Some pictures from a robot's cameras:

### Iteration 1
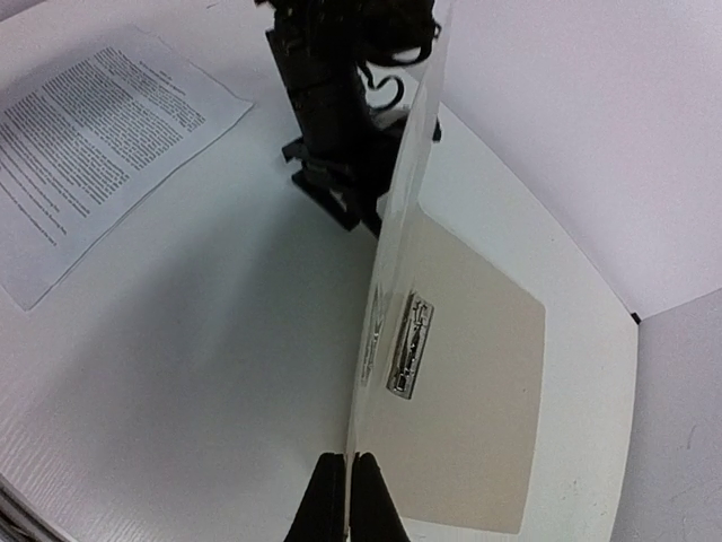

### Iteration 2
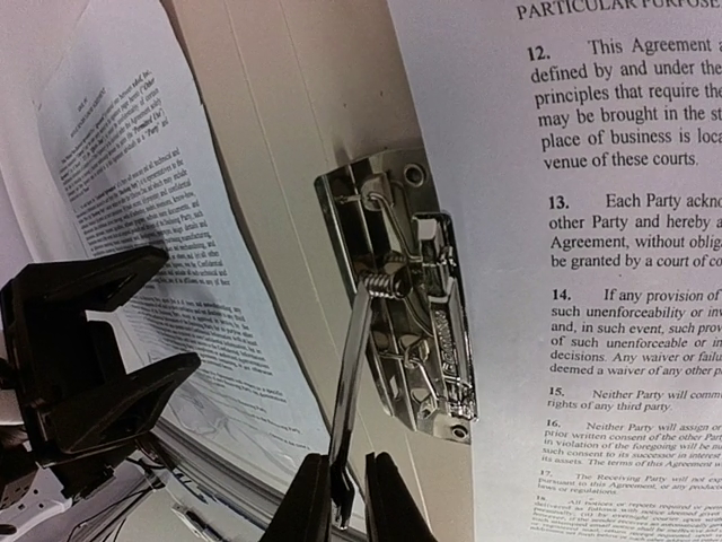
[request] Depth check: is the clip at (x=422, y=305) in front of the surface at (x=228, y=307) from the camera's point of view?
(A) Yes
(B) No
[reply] A
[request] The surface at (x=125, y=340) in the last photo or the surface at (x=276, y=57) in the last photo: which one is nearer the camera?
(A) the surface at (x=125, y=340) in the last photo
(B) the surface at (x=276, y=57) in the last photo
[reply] B
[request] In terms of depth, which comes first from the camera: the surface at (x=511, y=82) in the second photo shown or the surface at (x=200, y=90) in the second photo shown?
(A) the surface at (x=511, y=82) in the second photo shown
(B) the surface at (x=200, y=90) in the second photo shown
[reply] A
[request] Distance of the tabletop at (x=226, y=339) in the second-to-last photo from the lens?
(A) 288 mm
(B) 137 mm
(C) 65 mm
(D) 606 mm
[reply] A
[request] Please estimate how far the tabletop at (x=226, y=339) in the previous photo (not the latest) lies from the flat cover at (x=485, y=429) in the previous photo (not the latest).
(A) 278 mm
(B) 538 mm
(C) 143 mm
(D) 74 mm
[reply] A
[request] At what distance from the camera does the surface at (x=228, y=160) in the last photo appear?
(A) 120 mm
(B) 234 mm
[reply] A
